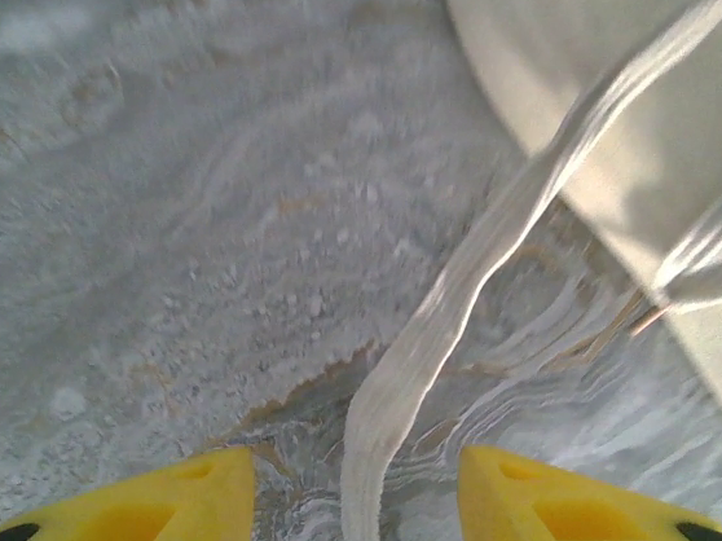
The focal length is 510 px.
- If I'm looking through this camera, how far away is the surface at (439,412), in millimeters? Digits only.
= 159
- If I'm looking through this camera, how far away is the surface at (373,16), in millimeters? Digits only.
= 157
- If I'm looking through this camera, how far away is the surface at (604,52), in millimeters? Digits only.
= 120
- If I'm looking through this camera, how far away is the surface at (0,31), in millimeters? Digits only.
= 153
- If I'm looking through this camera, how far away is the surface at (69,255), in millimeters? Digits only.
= 154
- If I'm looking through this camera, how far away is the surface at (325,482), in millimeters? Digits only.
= 158
